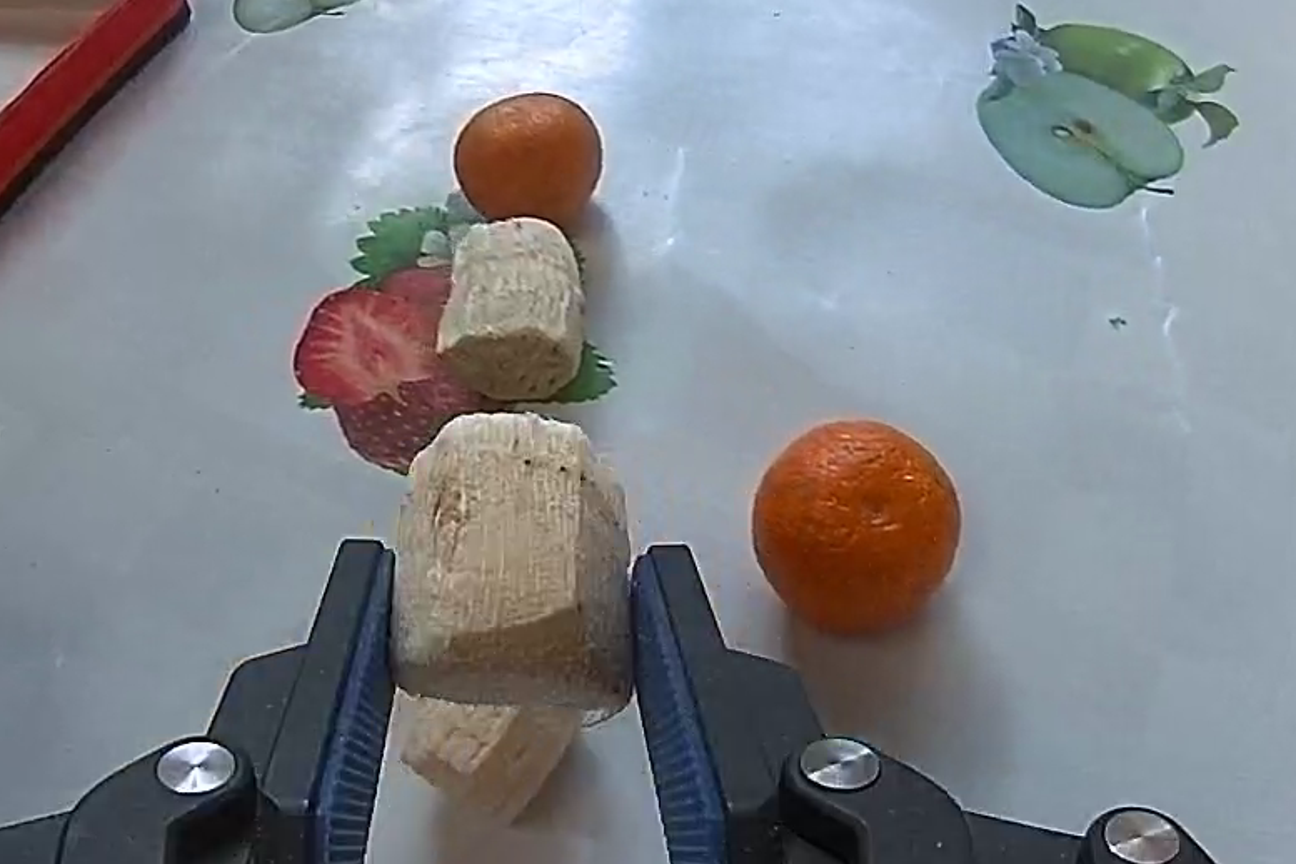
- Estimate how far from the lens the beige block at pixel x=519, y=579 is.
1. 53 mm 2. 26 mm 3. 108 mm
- 3. 108 mm
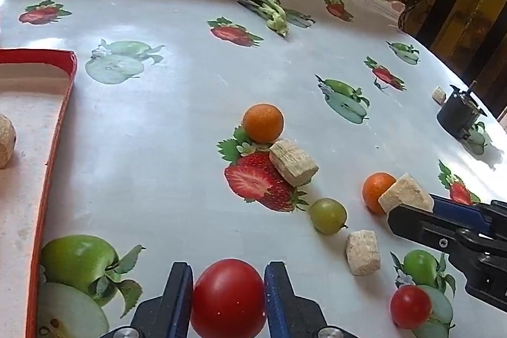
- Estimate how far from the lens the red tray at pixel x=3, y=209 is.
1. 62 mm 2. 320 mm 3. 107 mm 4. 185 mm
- 4. 185 mm
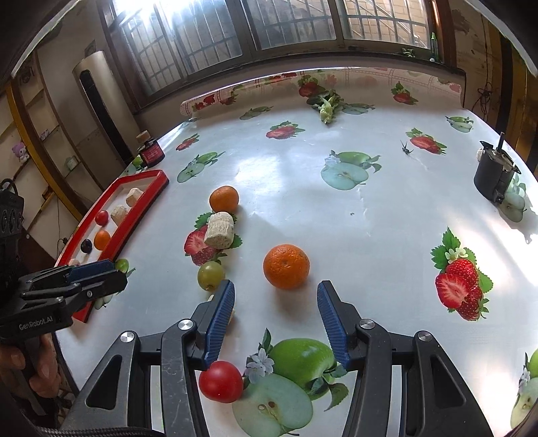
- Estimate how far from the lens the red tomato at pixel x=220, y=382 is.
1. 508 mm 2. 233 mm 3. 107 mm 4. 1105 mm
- 3. 107 mm
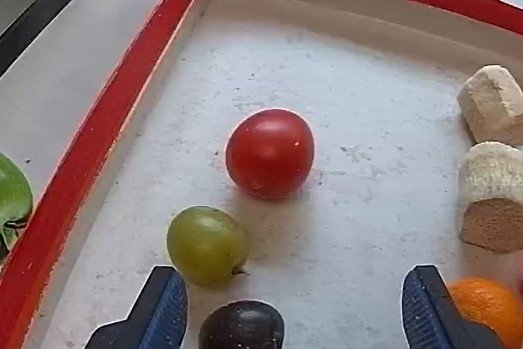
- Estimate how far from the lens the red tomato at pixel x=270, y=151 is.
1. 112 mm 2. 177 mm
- 2. 177 mm
